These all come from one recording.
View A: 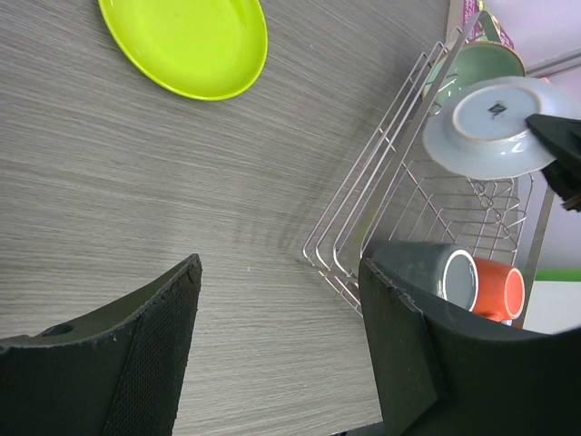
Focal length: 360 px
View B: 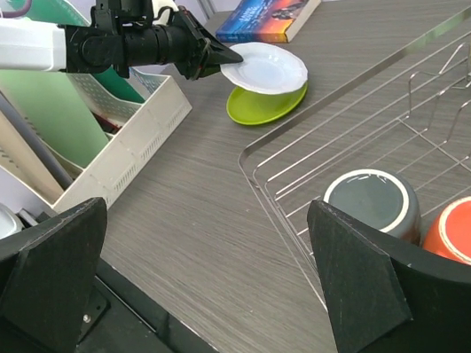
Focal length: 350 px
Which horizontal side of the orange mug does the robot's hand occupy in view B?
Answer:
Left.
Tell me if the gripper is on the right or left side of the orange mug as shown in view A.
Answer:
Left.
